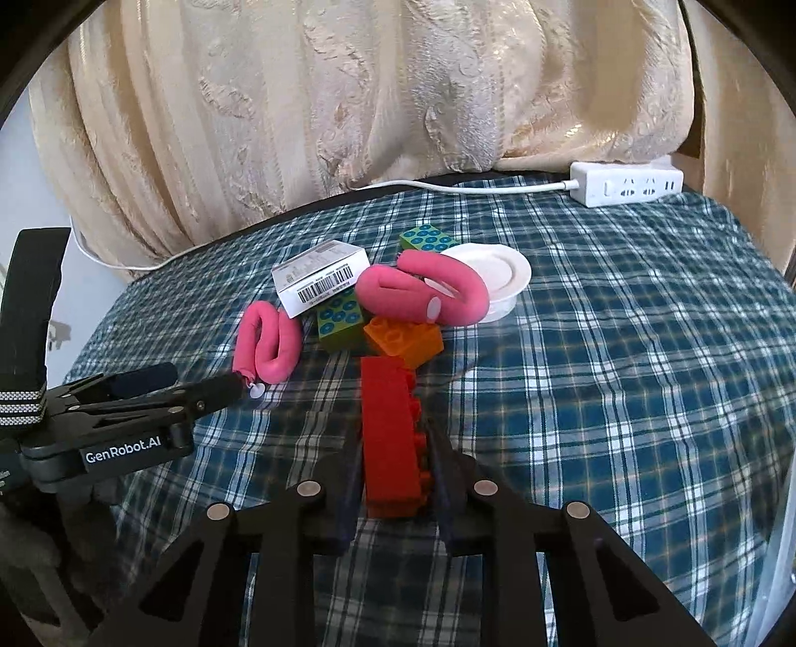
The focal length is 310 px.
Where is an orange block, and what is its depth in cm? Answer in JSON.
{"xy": [403, 341], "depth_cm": 15.6}
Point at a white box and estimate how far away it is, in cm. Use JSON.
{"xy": [324, 284], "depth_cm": 18.7}
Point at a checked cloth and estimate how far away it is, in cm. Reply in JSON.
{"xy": [622, 398], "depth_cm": 12.0}
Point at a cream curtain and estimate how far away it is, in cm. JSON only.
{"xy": [348, 125], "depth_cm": 31.1}
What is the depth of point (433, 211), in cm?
30.1
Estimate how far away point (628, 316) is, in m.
0.151
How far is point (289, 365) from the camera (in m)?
0.181
